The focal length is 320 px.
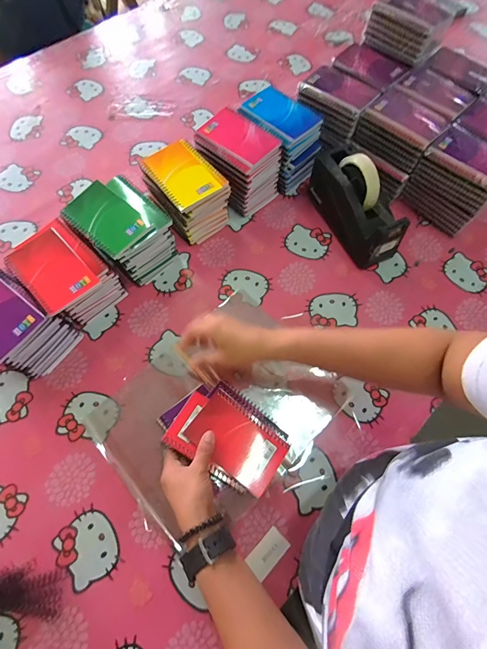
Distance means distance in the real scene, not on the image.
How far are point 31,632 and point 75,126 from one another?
34.94 inches

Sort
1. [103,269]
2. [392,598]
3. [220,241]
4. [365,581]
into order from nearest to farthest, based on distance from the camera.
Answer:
1. [392,598]
2. [365,581]
3. [103,269]
4. [220,241]

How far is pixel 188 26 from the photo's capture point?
2.946 feet

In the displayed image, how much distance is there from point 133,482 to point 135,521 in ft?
0.162

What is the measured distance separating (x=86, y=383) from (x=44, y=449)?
10.5 centimetres

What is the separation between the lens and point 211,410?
46.3 centimetres

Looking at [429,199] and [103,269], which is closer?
[103,269]

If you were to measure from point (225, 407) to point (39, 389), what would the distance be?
290 millimetres

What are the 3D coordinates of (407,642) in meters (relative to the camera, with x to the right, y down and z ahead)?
(0.095, 0.185, 0.188)

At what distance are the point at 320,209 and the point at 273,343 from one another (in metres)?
0.359

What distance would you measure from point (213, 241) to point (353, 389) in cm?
35.8

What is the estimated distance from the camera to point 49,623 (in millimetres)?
391

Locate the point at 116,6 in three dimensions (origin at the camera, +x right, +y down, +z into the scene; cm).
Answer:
(-68.6, -171.9, 175.4)

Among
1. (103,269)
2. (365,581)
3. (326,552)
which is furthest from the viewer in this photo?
(103,269)

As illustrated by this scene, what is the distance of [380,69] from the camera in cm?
65.2

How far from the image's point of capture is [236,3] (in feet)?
3.033

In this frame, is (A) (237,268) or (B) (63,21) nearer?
(A) (237,268)

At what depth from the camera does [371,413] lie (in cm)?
49.5

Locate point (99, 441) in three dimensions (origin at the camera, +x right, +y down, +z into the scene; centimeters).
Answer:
(-20.7, 16.8, 46.9)

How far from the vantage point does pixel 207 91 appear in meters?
0.783

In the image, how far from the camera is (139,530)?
43.0 cm

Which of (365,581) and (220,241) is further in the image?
(220,241)

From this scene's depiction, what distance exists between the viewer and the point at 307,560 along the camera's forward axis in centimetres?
36.8
